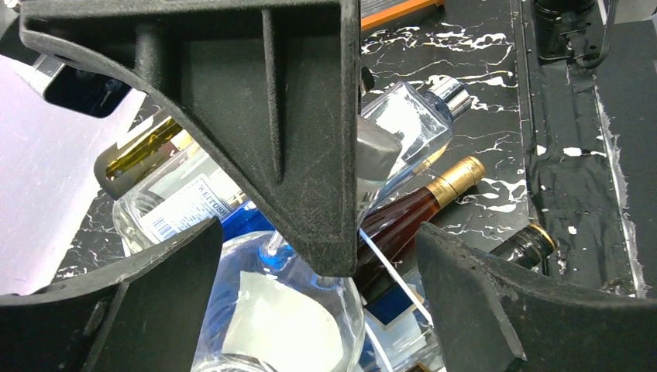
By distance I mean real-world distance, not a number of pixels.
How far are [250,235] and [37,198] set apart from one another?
1.796 ft

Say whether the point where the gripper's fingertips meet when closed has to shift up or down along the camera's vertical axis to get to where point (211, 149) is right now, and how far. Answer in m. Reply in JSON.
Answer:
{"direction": "up", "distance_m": 0.030}

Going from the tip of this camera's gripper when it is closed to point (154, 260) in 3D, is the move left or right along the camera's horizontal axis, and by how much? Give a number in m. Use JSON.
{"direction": "left", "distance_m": 0.047}

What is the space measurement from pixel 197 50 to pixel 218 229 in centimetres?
7.3

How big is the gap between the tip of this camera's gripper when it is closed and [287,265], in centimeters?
9.1

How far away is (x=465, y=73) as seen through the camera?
1.481 ft

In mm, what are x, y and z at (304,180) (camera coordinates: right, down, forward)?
(-5, -3, 100)

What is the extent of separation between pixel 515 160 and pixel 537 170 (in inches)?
0.94

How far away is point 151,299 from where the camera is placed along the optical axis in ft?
0.289

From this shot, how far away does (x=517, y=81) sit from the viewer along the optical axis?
16.39 inches

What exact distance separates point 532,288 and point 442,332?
0.049m

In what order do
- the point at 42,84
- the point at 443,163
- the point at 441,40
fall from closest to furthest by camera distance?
1. the point at 42,84
2. the point at 443,163
3. the point at 441,40

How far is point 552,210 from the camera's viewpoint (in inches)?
13.31

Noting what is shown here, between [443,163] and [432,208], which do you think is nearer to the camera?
[432,208]

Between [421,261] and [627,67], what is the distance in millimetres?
419

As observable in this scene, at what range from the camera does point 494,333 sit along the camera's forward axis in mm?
80

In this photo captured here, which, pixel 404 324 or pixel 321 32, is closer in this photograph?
pixel 321 32

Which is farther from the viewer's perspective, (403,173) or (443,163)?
(443,163)

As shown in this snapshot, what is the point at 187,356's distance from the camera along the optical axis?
11.1cm

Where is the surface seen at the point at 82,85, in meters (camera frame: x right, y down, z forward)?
(-0.118, -0.051, 0.163)

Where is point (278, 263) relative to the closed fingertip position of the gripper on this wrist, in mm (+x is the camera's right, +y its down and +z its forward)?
(-28, 33, 81)

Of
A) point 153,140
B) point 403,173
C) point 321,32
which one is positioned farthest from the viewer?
point 153,140

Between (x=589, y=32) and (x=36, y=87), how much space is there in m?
0.545

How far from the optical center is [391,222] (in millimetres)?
334

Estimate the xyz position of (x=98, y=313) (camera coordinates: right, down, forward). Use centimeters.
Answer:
(-4.6, 2.5, 6.7)

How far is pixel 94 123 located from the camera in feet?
2.140

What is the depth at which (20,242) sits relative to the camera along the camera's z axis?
544 millimetres
